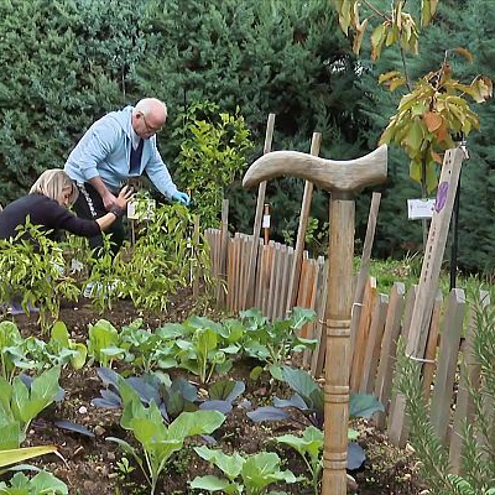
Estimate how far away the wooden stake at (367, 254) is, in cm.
270.1
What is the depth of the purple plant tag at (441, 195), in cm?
226.8
